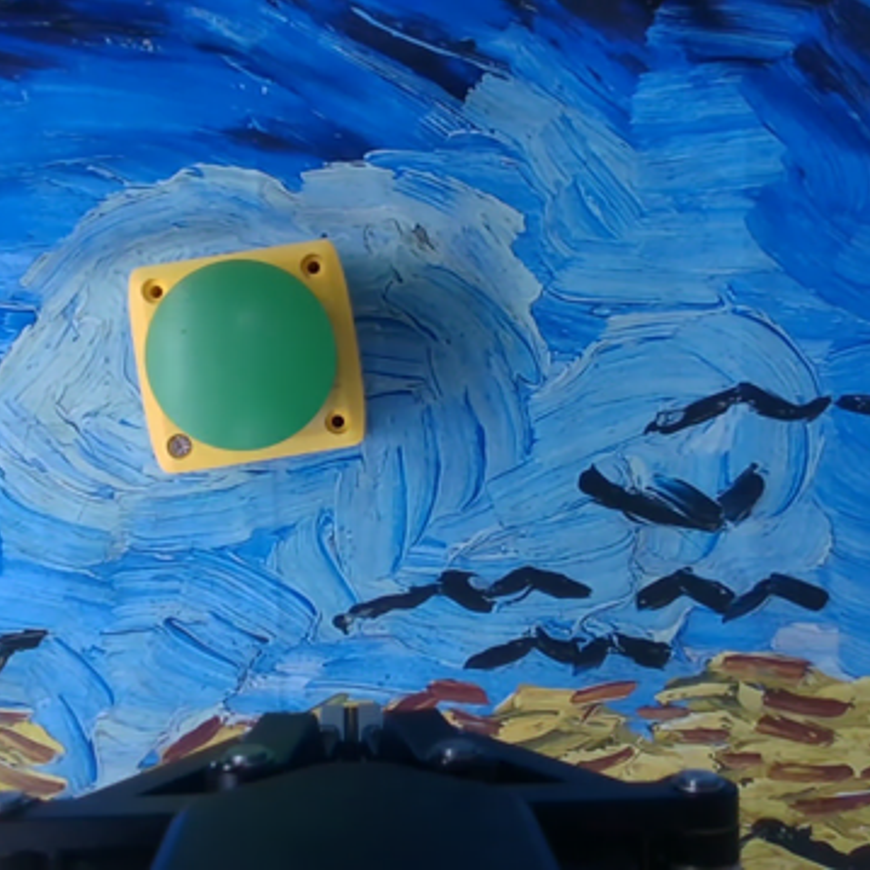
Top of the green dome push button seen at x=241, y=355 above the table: 0.087 m
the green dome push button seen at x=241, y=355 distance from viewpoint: 0.341 m
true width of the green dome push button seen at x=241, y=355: 0.060 m
